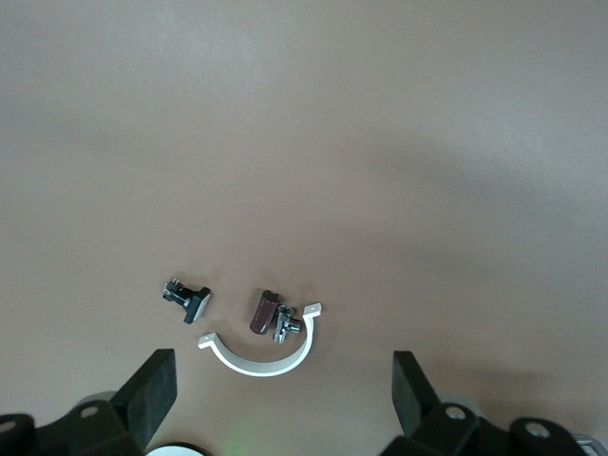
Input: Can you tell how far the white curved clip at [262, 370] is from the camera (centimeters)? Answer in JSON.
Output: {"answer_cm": 58.3}
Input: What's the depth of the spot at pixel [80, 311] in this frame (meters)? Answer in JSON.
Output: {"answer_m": 0.575}
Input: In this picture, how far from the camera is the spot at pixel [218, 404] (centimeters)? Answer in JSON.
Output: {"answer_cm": 62.8}
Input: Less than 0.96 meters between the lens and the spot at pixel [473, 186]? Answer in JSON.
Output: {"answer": true}
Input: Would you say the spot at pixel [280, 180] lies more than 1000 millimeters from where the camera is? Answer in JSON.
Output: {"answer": false}
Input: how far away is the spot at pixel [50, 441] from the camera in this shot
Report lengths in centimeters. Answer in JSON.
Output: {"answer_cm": 10.1}
